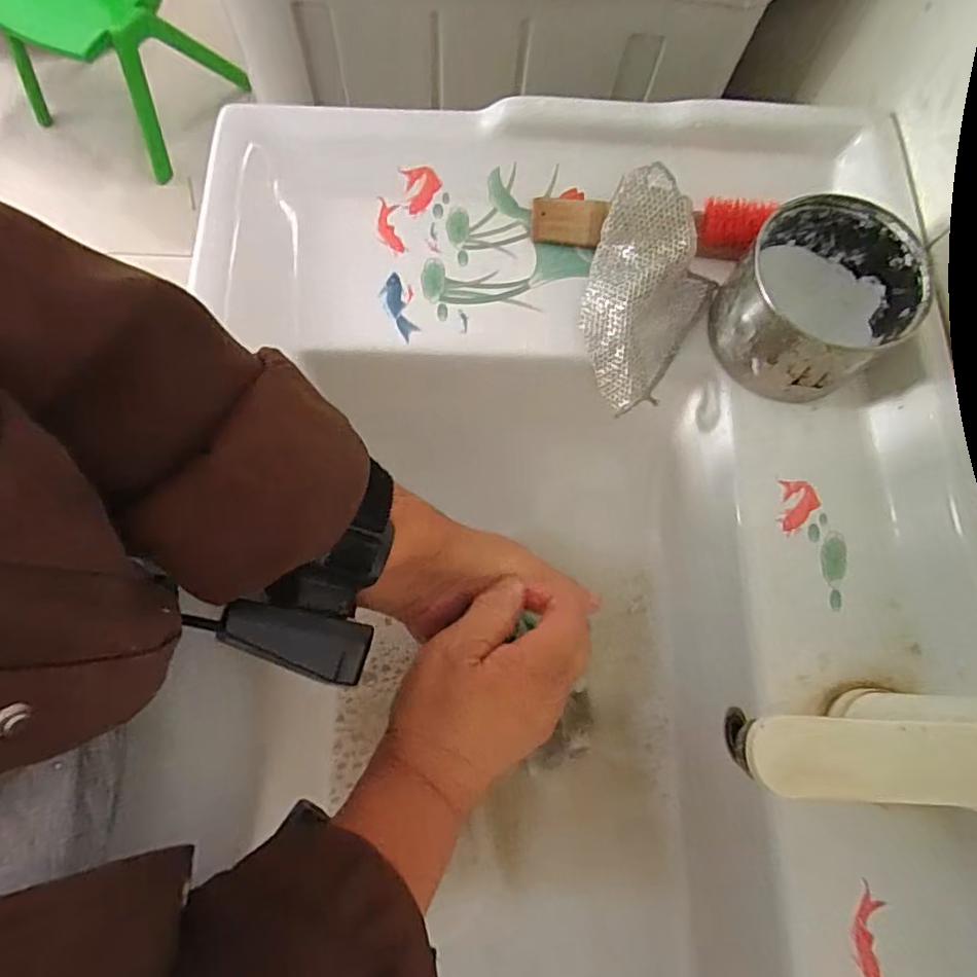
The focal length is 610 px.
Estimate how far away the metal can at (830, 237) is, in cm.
37.7
